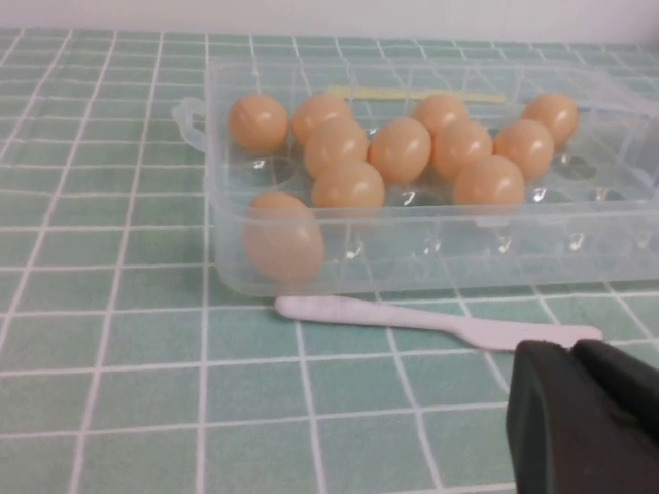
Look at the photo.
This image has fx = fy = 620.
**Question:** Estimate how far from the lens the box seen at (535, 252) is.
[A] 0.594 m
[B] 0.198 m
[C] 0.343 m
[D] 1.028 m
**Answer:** C

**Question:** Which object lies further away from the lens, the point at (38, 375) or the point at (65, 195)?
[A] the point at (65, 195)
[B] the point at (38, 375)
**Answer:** A

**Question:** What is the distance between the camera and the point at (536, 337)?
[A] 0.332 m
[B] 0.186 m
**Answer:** A

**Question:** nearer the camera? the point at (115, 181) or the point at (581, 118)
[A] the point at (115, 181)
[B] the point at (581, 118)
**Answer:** A

